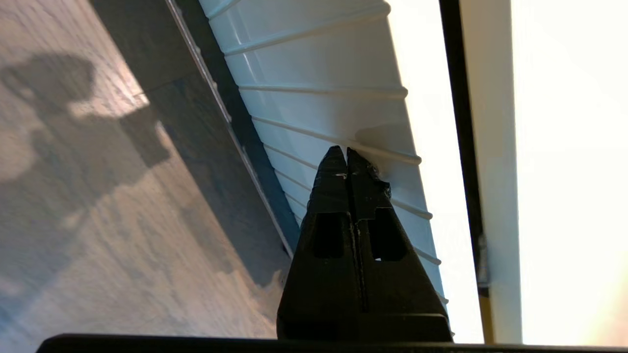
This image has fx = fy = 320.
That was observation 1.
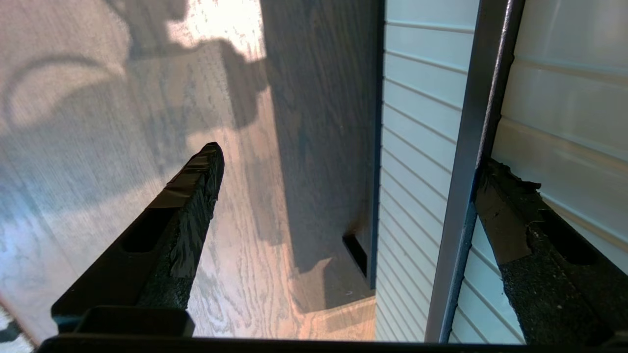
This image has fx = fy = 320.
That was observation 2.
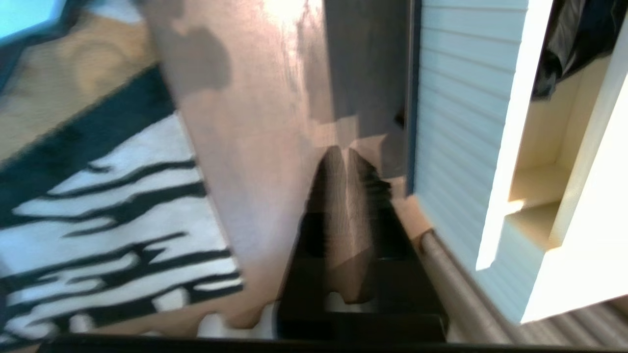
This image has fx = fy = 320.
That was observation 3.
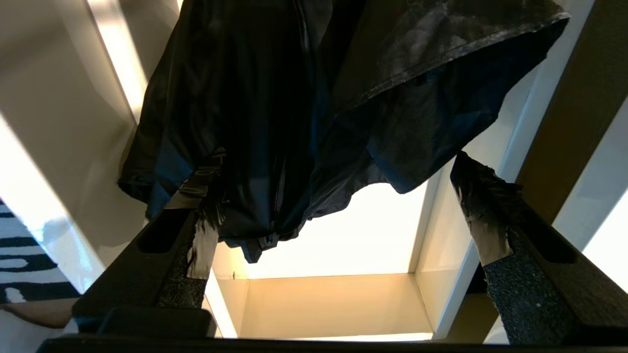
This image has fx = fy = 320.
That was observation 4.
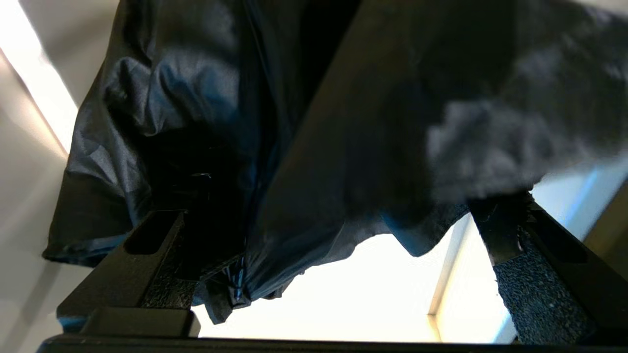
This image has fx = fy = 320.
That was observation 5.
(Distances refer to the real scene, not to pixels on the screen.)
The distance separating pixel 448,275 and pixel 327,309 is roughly 11.1cm.
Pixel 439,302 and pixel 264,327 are 16.5cm apart.
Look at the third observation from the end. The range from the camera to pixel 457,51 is 28.3cm.
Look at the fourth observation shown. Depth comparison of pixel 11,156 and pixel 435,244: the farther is pixel 435,244.
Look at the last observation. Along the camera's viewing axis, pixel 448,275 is 26.3cm out.
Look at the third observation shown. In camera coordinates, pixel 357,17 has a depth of 59.0cm.
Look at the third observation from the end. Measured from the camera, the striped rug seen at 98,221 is 65.7cm away.
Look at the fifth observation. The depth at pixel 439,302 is 28.4cm.
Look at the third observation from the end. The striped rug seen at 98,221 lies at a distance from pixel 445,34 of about 71.9cm.
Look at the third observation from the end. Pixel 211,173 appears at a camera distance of 66.9cm.
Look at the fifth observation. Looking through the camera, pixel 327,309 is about 28.8cm away.
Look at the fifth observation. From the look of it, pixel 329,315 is 29.2cm from the camera.
